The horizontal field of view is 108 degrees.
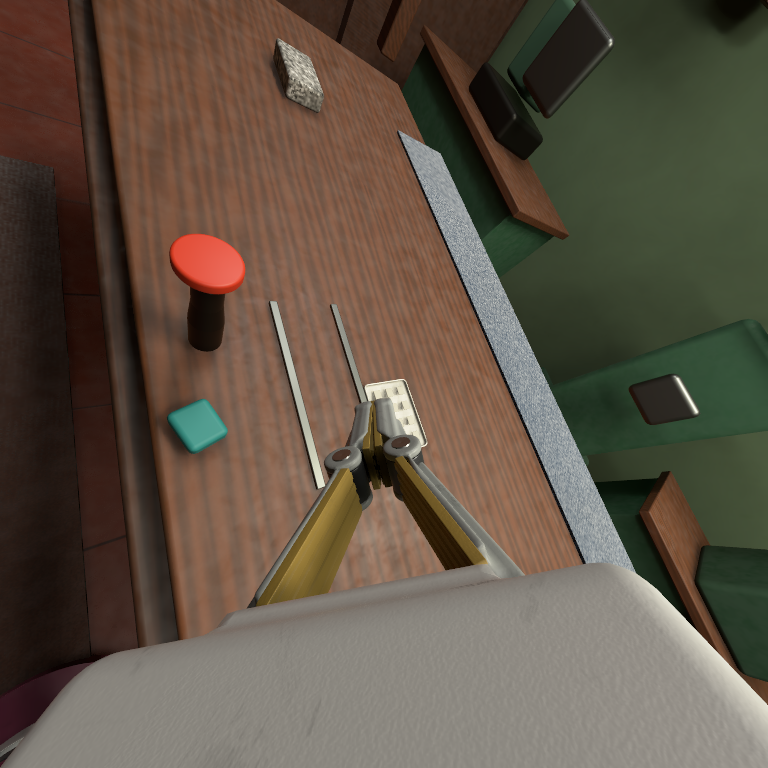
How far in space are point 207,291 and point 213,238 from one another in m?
0.064

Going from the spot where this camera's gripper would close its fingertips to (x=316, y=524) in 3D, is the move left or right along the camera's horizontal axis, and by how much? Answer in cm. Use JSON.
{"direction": "left", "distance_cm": 1.8}

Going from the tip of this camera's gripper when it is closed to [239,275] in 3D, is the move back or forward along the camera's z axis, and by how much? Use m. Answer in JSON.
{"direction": "forward", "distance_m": 0.130}

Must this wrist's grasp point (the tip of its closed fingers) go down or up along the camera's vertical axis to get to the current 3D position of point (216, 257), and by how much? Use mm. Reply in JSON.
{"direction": "up", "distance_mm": 161}

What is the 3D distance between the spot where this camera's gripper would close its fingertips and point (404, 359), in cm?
48.0

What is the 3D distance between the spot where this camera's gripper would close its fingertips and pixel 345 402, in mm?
353

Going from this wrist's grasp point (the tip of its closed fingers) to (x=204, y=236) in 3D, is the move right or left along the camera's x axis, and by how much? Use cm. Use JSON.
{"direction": "left", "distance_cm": 18.8}

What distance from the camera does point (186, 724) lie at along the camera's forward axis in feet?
0.117

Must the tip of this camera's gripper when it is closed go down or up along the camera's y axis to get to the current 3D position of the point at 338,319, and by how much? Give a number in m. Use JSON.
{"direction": "up", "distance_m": 0.160}

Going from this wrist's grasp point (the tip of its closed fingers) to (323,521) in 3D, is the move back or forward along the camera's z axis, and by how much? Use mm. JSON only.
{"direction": "back", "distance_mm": 78}

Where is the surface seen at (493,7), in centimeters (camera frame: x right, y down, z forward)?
(92.1, -316.8, 231.8)

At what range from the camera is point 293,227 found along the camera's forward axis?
1.974 feet

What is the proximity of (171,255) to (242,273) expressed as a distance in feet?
0.205

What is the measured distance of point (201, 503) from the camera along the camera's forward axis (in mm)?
353

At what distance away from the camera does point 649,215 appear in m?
2.005

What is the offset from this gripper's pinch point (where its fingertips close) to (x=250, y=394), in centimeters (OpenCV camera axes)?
(-20.5, -1.0, 26.1)

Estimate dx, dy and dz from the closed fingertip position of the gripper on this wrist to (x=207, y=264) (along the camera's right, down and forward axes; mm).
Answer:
(-179, -151, 115)

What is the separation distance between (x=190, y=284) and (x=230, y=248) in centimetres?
6.3

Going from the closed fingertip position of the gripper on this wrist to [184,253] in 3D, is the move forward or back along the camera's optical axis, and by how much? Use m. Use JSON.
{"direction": "forward", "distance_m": 0.107}

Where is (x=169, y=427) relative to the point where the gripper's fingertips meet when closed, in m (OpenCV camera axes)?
(-0.278, 0.031, 0.193)
